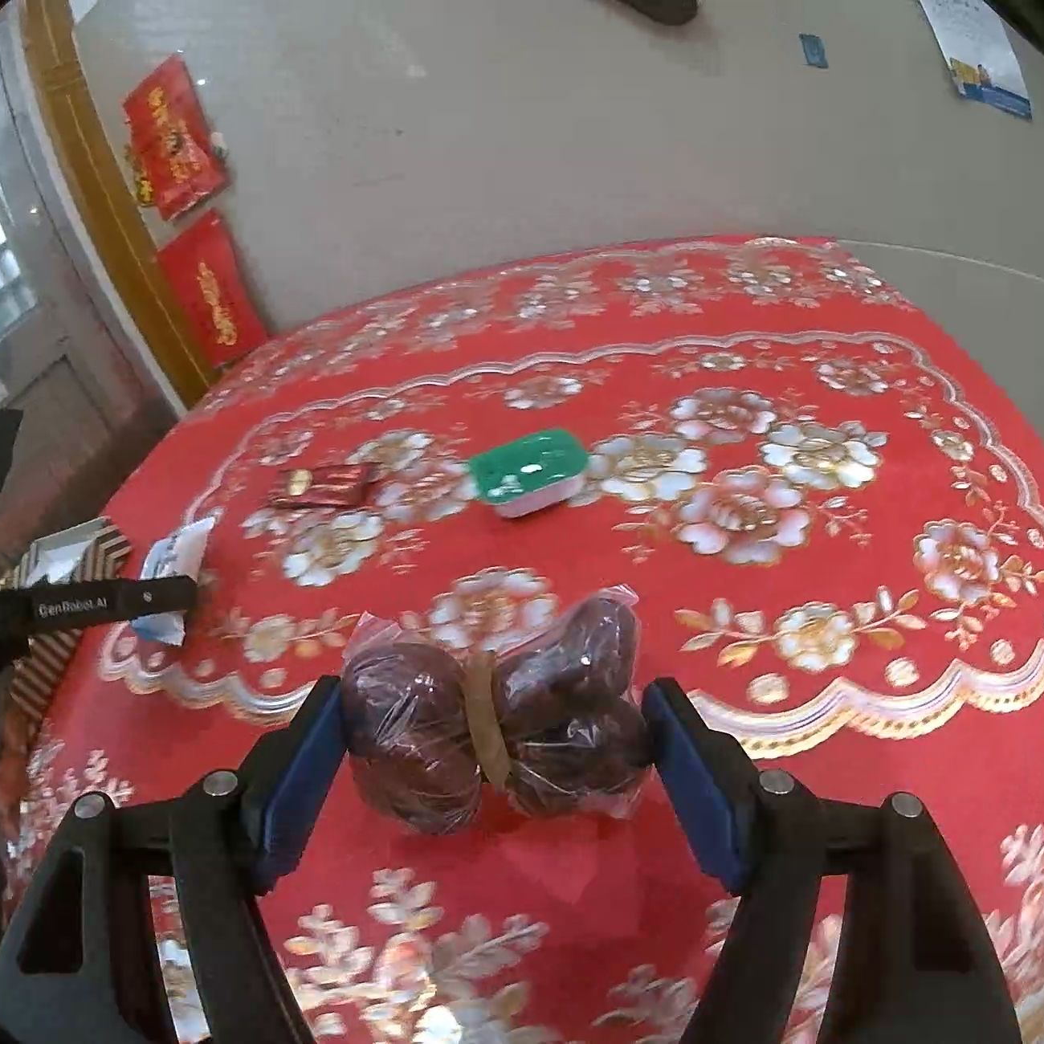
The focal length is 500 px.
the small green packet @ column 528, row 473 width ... 53mm
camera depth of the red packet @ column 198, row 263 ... 602mm
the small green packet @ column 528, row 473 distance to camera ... 220mm
